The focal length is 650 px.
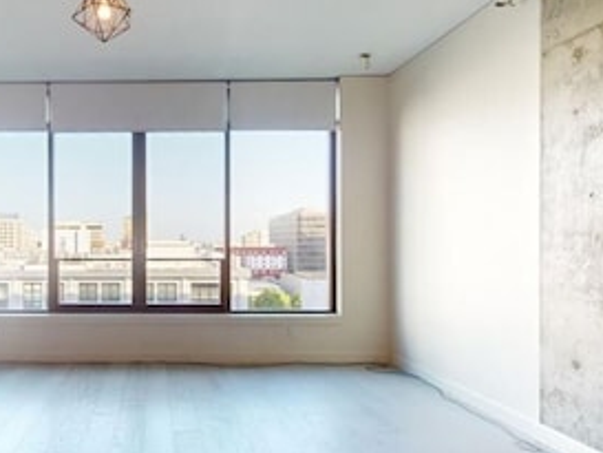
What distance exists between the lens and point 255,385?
218 inches

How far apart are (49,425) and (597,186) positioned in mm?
3524

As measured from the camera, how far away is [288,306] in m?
6.75

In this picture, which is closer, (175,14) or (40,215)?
(175,14)

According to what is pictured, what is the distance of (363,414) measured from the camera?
483 centimetres

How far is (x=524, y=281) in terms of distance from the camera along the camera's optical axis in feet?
15.0

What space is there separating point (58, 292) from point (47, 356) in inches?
26.2

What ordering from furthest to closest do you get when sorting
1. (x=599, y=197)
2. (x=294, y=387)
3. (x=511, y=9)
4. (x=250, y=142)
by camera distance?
1. (x=250, y=142)
2. (x=294, y=387)
3. (x=511, y=9)
4. (x=599, y=197)

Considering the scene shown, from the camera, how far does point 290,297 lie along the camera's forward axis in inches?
266

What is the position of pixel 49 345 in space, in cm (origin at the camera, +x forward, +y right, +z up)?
(606, -251, -120)

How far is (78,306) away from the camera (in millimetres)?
6324

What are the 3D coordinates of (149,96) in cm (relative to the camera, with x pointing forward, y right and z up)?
(633, -154, 131)

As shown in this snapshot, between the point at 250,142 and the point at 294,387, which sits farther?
the point at 250,142

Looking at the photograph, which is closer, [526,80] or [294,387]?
[526,80]

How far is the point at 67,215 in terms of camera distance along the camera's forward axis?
6.30m

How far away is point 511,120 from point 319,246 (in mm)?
2595

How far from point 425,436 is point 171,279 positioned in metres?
3.10

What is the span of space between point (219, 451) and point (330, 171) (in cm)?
366

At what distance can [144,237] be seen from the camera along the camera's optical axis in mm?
6455

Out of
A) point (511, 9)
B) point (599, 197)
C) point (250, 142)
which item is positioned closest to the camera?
point (599, 197)

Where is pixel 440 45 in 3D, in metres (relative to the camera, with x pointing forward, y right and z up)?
(5.66, 1.05, 1.46)

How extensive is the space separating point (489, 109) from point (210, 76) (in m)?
2.61

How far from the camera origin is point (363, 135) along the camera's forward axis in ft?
22.1
